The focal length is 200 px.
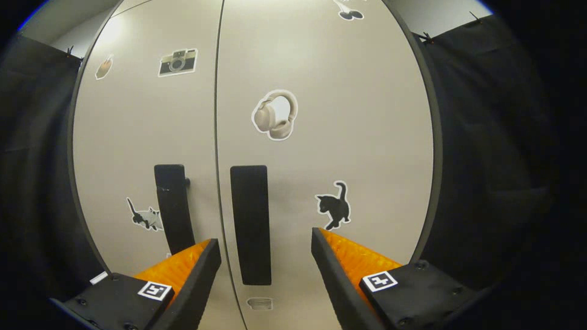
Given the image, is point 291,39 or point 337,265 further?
point 291,39

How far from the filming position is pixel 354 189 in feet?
0.671

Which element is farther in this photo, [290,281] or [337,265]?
[290,281]

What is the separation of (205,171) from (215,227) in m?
0.076

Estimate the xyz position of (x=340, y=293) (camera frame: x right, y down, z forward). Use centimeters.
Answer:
(2.7, 7.3, 7.5)

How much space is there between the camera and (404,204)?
0.712 feet

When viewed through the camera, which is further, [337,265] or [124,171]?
[124,171]

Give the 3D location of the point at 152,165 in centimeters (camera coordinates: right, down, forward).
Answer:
(-16.2, 0.2, 18.2)

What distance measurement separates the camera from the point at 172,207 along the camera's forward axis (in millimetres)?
149

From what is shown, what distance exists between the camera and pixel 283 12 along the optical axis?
0.561ft

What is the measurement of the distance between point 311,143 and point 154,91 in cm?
19.5

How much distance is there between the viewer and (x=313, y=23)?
6.98 inches

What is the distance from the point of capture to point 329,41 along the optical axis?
18.2 cm

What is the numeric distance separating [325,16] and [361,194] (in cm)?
25.3

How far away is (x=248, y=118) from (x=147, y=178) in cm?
14.8

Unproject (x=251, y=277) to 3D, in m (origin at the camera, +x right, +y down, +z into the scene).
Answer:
(-0.039, 0.136, 0.171)

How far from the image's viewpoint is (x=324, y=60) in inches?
7.26

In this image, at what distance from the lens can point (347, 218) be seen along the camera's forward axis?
0.684 ft

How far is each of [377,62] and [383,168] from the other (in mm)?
145

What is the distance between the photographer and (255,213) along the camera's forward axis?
16.0 centimetres

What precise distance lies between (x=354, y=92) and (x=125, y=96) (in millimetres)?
287
